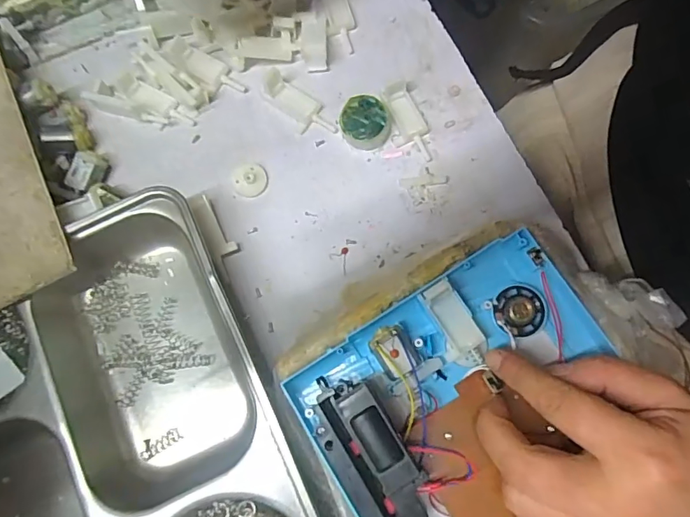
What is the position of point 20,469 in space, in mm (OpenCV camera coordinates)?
(-196, 128, 302)

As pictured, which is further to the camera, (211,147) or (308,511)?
(211,147)

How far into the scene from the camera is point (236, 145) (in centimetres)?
33.9

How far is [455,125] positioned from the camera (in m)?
0.328

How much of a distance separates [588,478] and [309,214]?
0.218m

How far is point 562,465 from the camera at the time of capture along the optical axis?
197 mm

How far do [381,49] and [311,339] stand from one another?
0.706ft

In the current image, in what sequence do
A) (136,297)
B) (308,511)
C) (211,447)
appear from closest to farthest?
(308,511) < (211,447) < (136,297)

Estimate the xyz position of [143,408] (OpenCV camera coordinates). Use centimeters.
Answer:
(-12.3, 9.1, 29.9)

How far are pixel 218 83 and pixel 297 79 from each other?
5.7 centimetres

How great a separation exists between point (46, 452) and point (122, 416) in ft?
0.172

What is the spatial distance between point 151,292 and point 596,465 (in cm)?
26.7

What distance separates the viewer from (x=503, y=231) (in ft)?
0.903

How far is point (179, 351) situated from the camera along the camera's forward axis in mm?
307

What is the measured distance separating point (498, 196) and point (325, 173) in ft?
0.388

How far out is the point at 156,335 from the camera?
31.0 centimetres

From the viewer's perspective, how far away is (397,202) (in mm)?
322

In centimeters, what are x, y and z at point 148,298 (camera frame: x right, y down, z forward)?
(-12.6, 2.6, 31.6)

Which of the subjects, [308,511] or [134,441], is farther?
[134,441]

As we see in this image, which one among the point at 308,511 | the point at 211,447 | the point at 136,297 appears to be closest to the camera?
the point at 308,511

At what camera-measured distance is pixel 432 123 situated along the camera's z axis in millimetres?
330

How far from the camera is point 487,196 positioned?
1.038ft

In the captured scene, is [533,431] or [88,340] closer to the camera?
[533,431]
